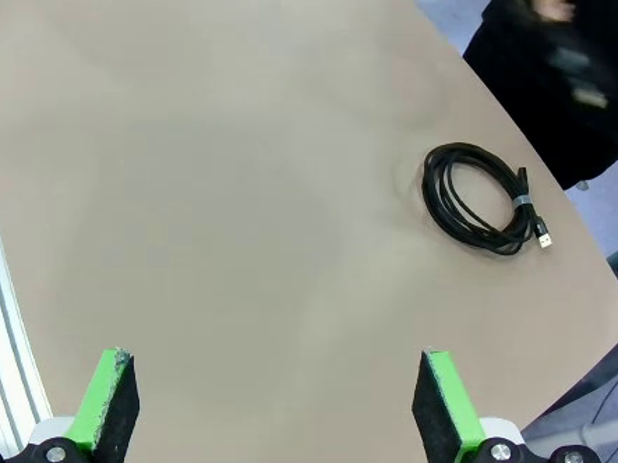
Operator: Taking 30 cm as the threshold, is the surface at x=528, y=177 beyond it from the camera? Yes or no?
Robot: yes
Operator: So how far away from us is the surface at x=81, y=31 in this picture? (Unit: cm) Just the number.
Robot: 52.3
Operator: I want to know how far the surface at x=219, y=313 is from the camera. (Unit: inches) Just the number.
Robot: 16.2
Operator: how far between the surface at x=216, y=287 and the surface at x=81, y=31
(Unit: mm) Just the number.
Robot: 360
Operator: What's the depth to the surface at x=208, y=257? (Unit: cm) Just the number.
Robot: 43.2
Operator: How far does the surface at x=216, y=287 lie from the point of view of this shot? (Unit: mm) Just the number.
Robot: 420
